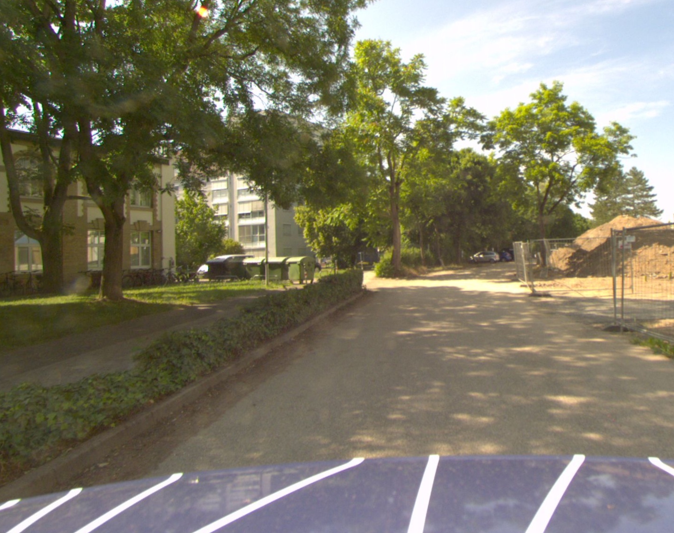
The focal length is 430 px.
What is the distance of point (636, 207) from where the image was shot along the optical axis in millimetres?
65987

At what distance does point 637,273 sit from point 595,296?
7160 mm

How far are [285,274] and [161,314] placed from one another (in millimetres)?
11541

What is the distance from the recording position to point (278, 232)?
5634 centimetres

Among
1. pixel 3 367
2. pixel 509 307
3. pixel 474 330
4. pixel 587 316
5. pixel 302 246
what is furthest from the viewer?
pixel 302 246

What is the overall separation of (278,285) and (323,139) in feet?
35.8

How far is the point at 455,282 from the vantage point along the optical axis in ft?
72.0

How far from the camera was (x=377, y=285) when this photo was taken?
22.4m

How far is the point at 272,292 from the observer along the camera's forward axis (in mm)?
19066

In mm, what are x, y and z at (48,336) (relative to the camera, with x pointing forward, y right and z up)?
(9956, -5339, -1317)

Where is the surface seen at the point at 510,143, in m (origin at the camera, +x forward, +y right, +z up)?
(26.20, 11.58, 8.14)

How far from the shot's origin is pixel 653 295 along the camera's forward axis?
41.8ft

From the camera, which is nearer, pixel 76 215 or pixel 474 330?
pixel 474 330

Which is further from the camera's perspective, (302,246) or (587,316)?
(302,246)

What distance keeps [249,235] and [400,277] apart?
36.4 meters

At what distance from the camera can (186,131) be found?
7.30 meters

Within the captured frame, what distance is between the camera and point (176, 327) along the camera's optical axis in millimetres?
10461

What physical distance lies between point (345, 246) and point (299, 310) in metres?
31.5

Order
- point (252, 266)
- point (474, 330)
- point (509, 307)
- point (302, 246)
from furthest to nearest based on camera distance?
point (302, 246) > point (252, 266) > point (509, 307) > point (474, 330)

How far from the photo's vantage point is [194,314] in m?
12.7

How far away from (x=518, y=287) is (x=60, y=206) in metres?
19.0

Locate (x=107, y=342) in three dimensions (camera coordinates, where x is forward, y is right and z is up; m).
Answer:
(9.28, -4.05, -1.38)

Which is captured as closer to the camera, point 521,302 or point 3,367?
point 3,367
